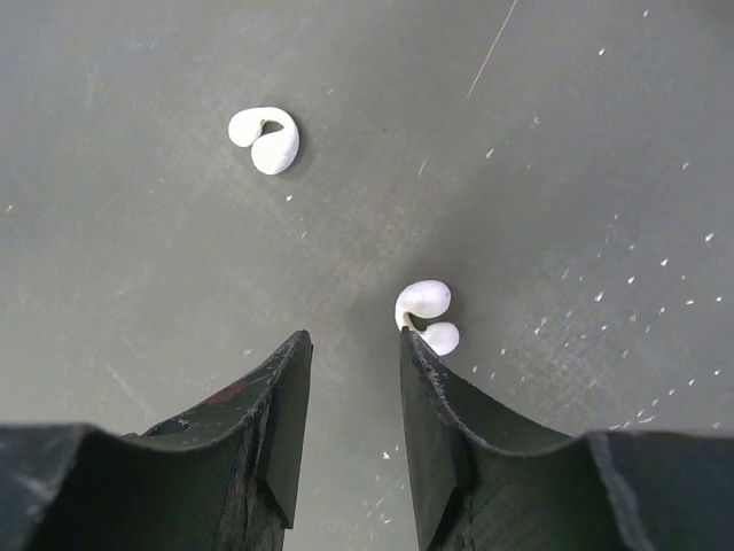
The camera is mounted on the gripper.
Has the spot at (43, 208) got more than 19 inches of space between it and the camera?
Nope.
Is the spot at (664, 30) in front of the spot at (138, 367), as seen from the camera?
Yep.
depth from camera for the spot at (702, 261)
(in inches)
5.9 inches.
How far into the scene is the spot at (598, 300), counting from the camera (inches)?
6.2 inches.
